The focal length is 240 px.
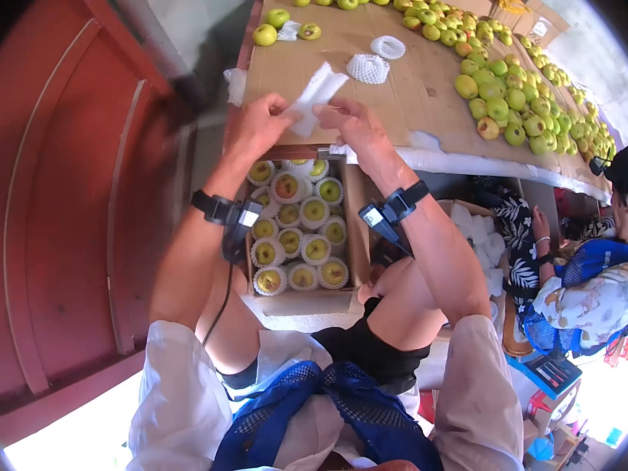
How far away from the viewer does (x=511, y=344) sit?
1.899 ft

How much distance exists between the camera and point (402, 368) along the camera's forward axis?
421mm

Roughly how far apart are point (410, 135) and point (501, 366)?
0.447 m

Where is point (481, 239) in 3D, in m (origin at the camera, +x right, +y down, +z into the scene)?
(0.521, 0.009, 0.620)

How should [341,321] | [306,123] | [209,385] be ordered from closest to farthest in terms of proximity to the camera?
[209,385], [306,123], [341,321]

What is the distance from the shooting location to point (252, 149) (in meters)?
0.297

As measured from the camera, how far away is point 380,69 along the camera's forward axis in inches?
17.08

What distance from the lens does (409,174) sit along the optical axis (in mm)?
284

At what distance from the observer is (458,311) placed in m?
0.278

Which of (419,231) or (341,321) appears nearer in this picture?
(419,231)

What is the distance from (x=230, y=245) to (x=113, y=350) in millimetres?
528

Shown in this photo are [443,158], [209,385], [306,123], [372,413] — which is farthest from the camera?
[443,158]

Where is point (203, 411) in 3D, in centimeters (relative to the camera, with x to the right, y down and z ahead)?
(-13.1, 20.8, 20.7)

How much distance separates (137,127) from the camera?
0.500 metres

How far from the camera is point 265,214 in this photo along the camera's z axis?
2.032 ft

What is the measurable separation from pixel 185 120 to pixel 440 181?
106.2cm

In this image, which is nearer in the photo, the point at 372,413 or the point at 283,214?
the point at 372,413

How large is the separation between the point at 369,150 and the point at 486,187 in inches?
23.52

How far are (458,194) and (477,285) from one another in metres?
0.643

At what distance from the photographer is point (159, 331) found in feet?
0.789

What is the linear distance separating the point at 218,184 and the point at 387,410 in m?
0.379

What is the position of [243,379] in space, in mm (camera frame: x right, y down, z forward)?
(-138, 282, 399)
